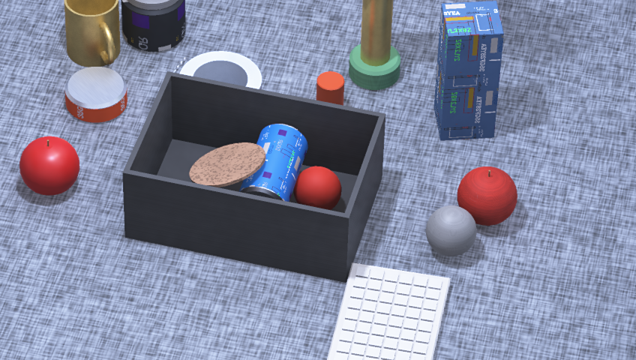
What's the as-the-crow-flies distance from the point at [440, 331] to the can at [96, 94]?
0.61 metres.
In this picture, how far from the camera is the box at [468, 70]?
3.64 metres.
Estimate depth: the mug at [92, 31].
3.77 metres.
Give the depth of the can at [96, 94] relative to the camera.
3.73 metres.
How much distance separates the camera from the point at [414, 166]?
3.69 metres.
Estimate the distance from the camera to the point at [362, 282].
3.51 metres.
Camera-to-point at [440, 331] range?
3.48 metres.
